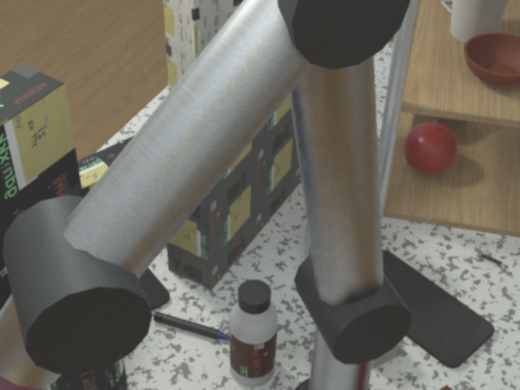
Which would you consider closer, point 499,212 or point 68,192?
point 68,192

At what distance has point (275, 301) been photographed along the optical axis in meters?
0.874

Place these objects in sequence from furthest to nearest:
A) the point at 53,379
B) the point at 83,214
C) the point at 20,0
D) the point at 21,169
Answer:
the point at 20,0 > the point at 21,169 > the point at 53,379 > the point at 83,214

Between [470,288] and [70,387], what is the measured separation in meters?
0.436

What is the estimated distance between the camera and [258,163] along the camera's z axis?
871 mm

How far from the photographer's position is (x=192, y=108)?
0.416m

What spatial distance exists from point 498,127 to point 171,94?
758 millimetres

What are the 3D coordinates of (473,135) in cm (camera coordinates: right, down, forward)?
(27.9, -7.8, 108.0)

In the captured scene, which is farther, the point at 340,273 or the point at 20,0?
the point at 20,0

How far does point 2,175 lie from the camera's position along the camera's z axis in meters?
0.746

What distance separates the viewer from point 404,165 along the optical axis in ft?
3.384

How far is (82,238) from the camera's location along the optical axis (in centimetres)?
42.2

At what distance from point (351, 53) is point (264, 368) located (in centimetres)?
42.5

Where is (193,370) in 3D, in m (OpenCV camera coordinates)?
(-0.065, 0.172, 0.805)

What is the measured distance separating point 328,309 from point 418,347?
0.859ft

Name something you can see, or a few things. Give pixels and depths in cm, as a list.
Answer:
- bottle (253, 335): 74.0 cm
- bowl (494, 58): 92.3 cm

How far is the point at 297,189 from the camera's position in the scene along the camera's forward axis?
3.298 feet

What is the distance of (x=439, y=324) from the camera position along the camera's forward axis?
2.771 feet
